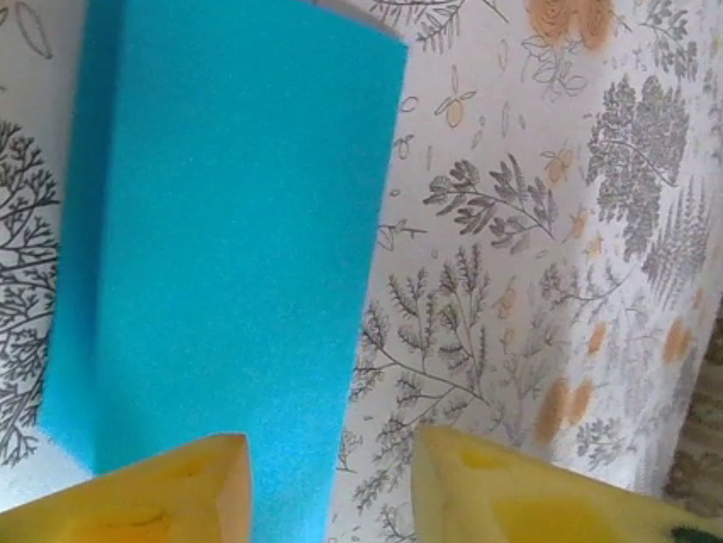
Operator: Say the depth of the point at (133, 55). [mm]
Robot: 118 millimetres
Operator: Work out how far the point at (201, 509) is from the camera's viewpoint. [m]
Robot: 0.070 metres
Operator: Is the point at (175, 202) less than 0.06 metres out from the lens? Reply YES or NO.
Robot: NO
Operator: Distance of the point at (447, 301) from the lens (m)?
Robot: 0.250 metres
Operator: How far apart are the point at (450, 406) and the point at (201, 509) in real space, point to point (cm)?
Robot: 21.3 centimetres
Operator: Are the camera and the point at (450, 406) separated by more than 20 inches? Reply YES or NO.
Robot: NO
